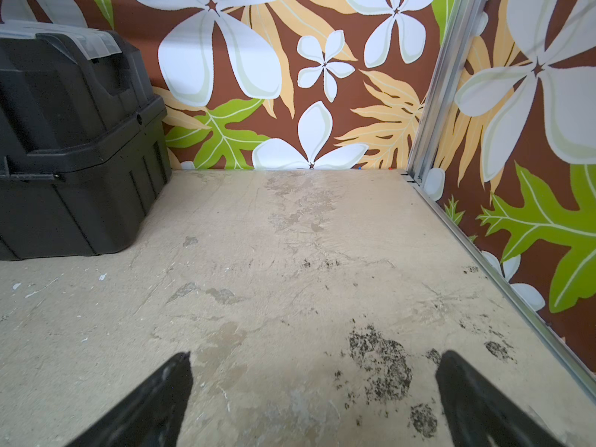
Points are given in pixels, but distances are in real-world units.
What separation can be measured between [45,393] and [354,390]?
0.714 feet

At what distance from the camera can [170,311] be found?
235mm

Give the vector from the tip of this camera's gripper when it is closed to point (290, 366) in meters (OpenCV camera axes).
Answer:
(-0.012, 0.055, 0.104)

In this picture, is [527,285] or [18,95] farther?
[527,285]

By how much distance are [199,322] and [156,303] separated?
1.89 inches

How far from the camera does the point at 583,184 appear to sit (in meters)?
0.239

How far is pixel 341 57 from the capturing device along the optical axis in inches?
16.16

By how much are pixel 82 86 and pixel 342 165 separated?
1.333ft

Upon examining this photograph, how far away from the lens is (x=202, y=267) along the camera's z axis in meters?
0.276

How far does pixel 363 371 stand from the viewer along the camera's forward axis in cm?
19.6

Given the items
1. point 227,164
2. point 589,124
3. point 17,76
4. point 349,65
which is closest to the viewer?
point 17,76

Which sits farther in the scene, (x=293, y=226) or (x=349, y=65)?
(x=349, y=65)

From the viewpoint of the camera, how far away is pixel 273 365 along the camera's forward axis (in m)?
0.200

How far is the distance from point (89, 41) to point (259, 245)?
0.240 metres

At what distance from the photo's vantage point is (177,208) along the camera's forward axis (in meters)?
0.358

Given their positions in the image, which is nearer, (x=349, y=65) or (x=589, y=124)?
(x=589, y=124)

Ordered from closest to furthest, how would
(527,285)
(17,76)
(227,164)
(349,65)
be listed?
1. (17,76)
2. (527,285)
3. (349,65)
4. (227,164)

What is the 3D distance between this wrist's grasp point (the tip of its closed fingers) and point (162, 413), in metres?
0.051

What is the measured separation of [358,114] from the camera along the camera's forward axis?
0.465m

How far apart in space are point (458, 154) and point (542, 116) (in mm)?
145

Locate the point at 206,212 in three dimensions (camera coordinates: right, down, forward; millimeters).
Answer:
(-126, -14, 355)

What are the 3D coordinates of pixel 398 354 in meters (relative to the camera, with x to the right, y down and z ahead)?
(0.085, 0.103, 0.206)

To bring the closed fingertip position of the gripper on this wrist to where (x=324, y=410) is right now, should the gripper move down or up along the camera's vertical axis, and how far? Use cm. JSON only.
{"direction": "down", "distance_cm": 7.3}

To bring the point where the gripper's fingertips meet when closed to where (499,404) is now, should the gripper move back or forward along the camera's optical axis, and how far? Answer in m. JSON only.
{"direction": "back", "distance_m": 0.031}

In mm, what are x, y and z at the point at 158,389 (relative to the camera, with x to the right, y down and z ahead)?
(-42, 47, 79)

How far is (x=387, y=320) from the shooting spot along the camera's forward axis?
0.231 metres

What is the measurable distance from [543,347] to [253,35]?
1.644 ft
